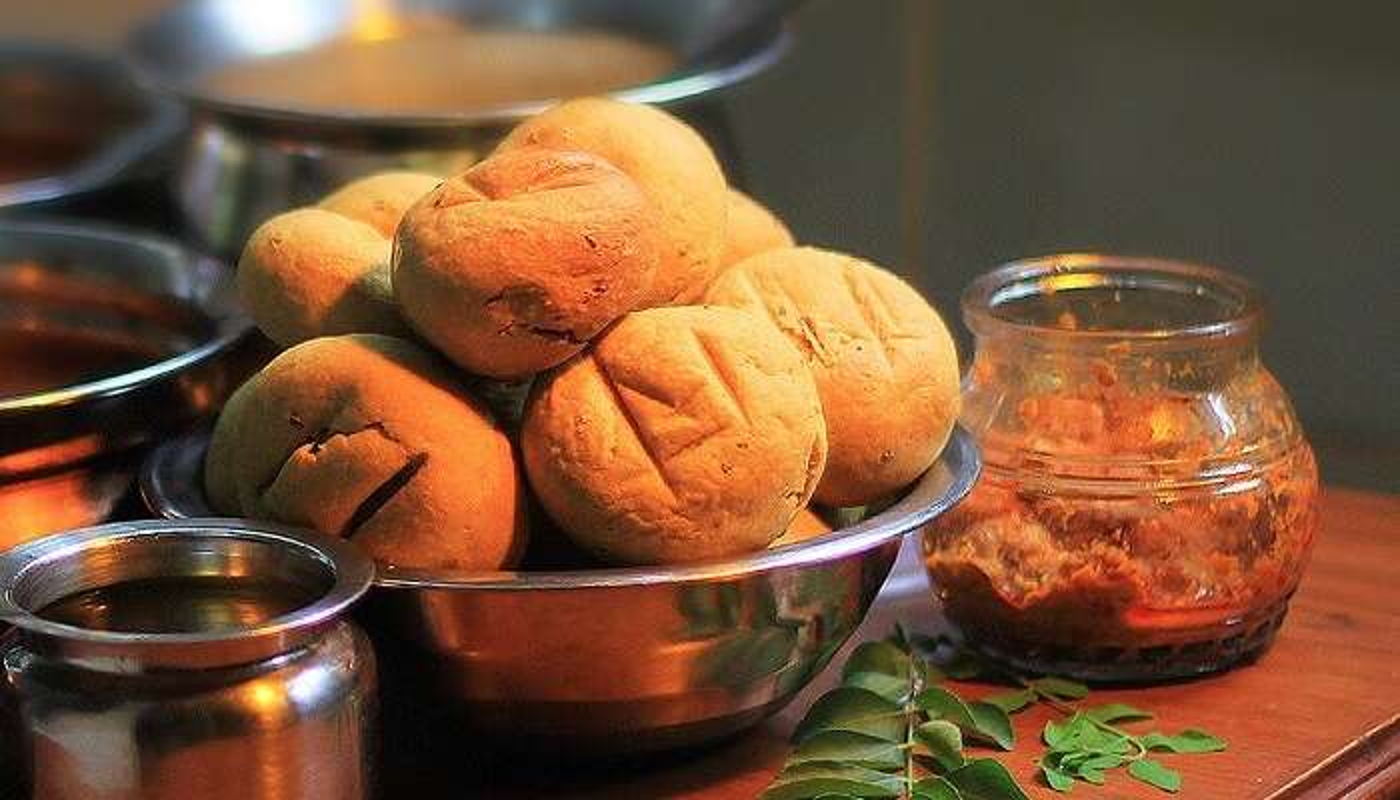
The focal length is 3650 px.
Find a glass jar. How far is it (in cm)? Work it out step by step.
Pixel: (1125, 475)
Edge pixels: (1117, 259), (1129, 679)
Size in pixels = sqrt((1129 - 1117)^2 + (679 - 259)^2) = 420 px
Real size: about 10.0 cm
Distance from the camera = focal length * real size / size in pixels = 3650 * 10.0 / 420 = 86.9 cm
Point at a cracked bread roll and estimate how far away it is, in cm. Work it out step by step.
Pixel: (373, 457)
Edge pixels: (225, 409), (521, 509)
Size in pixels = sqrt((521 - 225)^2 + (509 - 409)^2) = 312 px
Real size: about 6.6 cm
Distance from the camera = focal length * real size / size in pixels = 3650 * 6.6 / 312 = 77.2 cm
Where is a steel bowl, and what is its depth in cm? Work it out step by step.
Pixel: (609, 629)
Edge pixels: (159, 515), (861, 617)
Size in pixels = sqrt((861 - 159)^2 + (617 - 515)^2) = 709 px
Real size: about 15.2 cm
Distance from the camera = focal length * real size / size in pixels = 3650 * 15.2 / 709 = 78.3 cm
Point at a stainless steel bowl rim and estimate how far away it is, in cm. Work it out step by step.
Pixel: (699, 571)
Edge pixels: (159, 511), (975, 481)
Size in pixels = sqrt((975 - 159)^2 + (511 - 481)^2) = 817 px
Real size: about 17.7 cm
Distance from the camera = focal length * real size / size in pixels = 3650 * 17.7 / 817 = 79.1 cm
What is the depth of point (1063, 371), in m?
0.882
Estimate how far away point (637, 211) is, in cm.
77.6
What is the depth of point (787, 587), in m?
0.784
